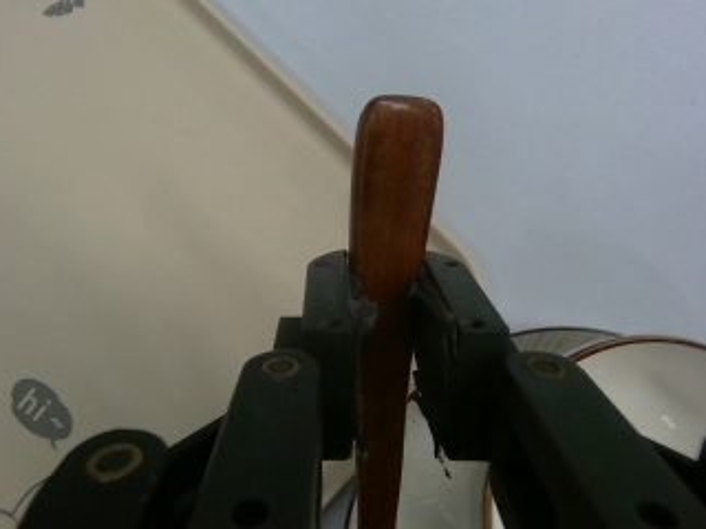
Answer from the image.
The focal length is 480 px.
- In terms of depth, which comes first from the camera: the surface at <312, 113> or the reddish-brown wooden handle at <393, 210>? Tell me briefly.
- That would be the reddish-brown wooden handle at <393, 210>.
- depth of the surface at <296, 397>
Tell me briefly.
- It's 0.065 m away.
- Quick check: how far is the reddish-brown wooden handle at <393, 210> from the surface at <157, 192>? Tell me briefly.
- That's roughly 0.166 m.
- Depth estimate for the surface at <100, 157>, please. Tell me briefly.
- That's 0.222 m.
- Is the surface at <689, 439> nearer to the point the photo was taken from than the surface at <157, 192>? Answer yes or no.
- Yes.
